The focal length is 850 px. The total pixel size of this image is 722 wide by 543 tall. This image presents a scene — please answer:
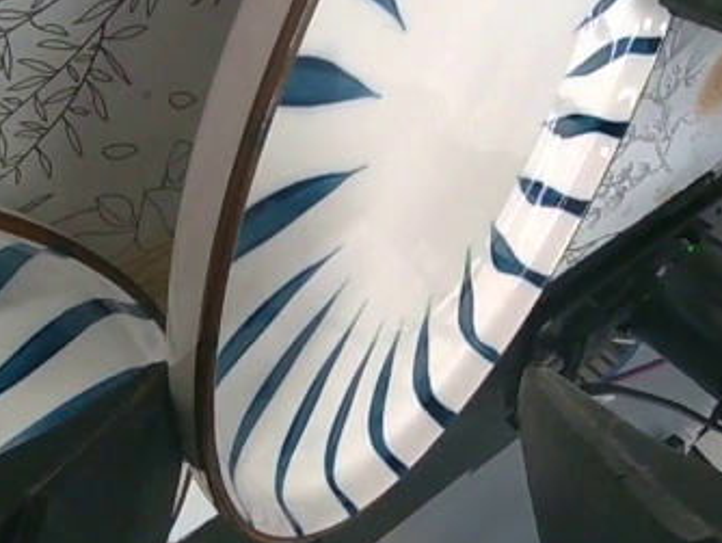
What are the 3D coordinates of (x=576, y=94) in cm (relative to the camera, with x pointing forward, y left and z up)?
(25.5, -6.5, 5.3)

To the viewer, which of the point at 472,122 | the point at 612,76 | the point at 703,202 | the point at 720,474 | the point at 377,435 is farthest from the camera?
the point at 703,202

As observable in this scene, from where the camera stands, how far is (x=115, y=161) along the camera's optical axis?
0.162 metres

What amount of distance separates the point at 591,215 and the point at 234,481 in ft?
0.707

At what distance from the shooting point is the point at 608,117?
27.3cm

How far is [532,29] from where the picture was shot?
209 mm

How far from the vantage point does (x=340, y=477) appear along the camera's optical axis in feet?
0.701

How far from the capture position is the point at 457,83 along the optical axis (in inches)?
7.50

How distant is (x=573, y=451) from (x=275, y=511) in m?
0.090

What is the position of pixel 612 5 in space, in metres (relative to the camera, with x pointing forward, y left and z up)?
(0.239, -0.071, 0.075)

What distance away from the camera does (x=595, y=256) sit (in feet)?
1.223

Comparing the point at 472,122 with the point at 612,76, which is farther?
the point at 612,76

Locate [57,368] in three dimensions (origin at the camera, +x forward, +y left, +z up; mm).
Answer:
(173, 62, -20)

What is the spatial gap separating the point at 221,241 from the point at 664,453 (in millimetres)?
60

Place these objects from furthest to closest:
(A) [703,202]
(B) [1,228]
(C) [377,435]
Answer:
(A) [703,202]
(C) [377,435]
(B) [1,228]

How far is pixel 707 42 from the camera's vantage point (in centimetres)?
31.1

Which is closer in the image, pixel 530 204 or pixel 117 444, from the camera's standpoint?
pixel 117 444

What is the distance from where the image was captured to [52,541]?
0.088 meters

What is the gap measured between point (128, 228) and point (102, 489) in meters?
0.081

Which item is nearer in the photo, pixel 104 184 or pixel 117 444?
pixel 117 444

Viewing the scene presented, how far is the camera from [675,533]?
0.078 metres

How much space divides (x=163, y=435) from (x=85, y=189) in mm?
53

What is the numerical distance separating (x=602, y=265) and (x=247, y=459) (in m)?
0.247
